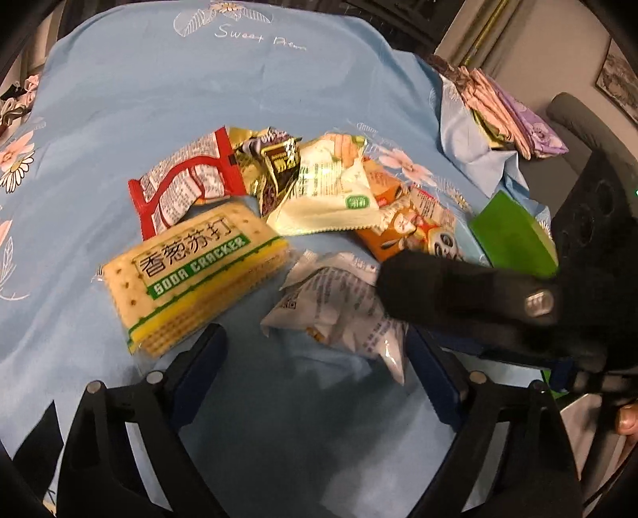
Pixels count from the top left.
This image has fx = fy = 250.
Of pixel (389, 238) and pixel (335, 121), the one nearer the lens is pixel (389, 238).
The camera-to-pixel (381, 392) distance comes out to 11.6cm.
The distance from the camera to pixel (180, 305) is 9.8cm.
